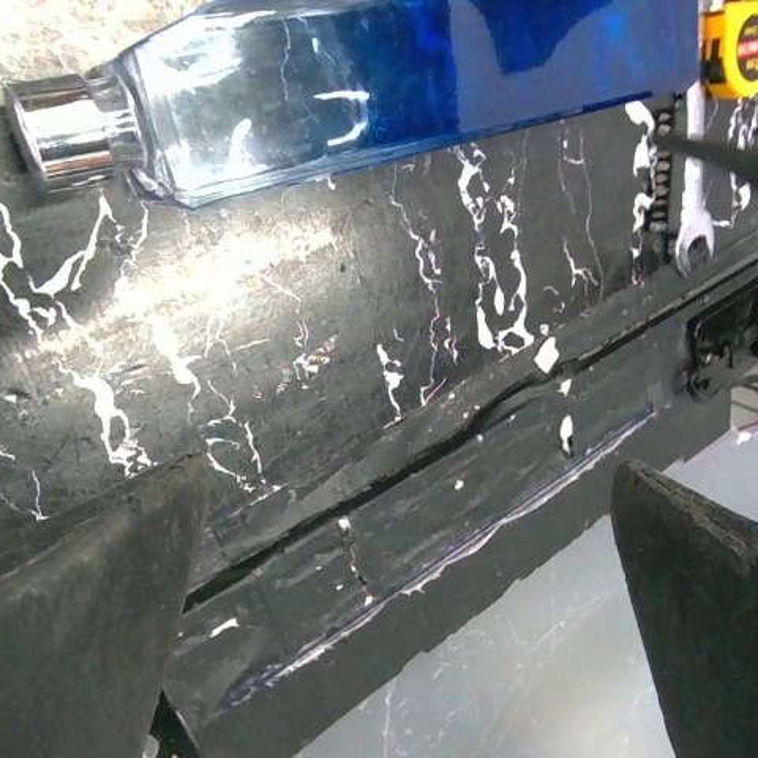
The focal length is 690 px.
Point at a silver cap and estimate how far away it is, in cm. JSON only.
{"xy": [59, 122], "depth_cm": 22.8}
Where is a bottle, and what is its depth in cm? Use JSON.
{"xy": [231, 119], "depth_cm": 21.9}
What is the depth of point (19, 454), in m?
0.261
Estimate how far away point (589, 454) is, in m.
0.471
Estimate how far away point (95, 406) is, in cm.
27.3
